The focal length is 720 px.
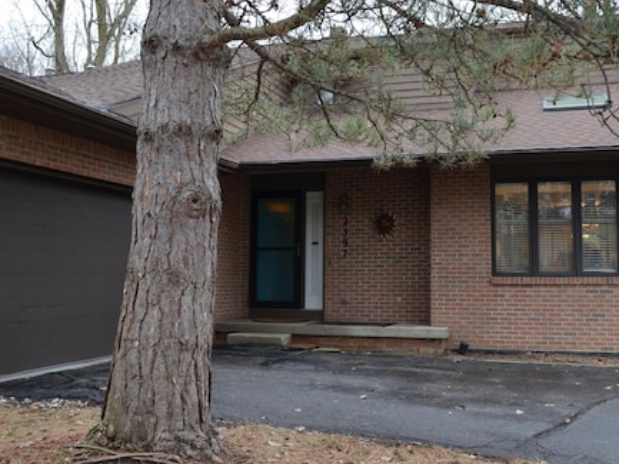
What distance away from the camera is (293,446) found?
16.7 ft

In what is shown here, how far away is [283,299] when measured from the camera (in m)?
12.5

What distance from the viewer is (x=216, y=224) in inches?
183

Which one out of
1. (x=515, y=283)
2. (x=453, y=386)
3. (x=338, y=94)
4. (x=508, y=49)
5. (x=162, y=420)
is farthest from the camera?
(x=515, y=283)

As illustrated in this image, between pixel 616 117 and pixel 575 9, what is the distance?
768 millimetres

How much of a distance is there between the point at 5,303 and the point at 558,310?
7249 mm

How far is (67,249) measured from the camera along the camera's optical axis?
855 cm

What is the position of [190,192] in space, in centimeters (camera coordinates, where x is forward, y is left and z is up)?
(441, 72, 25)

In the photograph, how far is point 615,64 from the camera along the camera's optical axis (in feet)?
14.9

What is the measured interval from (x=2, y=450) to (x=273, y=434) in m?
1.85

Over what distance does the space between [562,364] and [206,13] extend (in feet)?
22.8

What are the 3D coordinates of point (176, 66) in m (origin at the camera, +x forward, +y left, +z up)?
(4.56, 0.84, 1.05)

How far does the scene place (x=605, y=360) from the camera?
977 centimetres

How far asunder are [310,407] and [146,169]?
305 centimetres

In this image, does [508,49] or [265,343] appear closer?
[508,49]

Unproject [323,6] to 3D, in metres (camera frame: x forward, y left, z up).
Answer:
(4.12, -0.08, 1.31)

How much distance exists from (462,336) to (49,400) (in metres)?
6.13

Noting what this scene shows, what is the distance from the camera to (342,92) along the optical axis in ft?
22.2

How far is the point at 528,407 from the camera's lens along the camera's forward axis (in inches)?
261

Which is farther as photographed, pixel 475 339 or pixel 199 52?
pixel 475 339

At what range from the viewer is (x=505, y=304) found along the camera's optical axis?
10.5m

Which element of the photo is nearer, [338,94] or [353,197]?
[338,94]

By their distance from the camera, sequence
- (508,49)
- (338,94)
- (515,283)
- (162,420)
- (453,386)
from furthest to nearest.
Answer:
(515,283) > (453,386) > (338,94) > (508,49) > (162,420)
